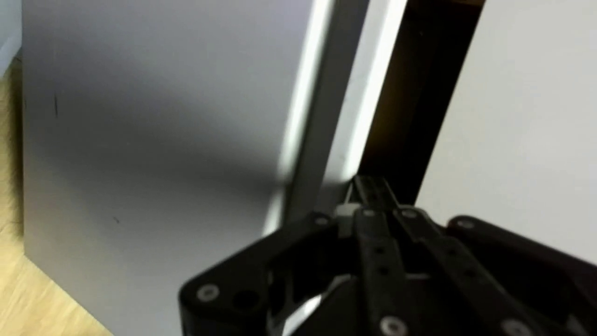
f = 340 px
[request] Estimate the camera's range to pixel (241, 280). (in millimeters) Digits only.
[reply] 91
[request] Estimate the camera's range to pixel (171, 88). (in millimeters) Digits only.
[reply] 201
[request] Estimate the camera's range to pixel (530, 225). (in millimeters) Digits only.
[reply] 376
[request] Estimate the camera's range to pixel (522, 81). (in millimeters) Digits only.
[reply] 359
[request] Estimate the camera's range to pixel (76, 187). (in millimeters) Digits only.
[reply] 277
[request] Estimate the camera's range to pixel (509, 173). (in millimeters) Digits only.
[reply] 378
